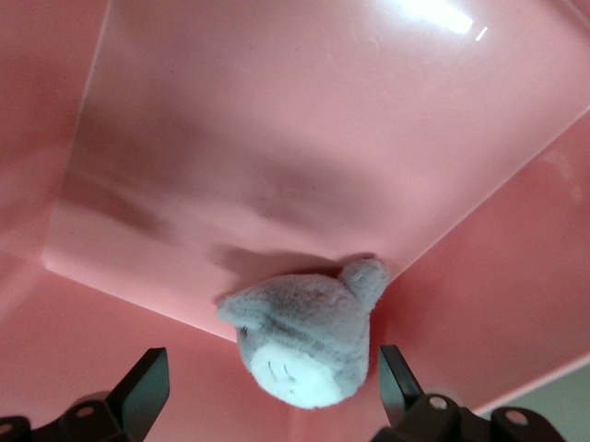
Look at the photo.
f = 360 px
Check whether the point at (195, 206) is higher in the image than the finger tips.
yes
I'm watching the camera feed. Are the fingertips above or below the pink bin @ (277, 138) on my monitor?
below
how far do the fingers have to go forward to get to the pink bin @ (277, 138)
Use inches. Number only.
1.5
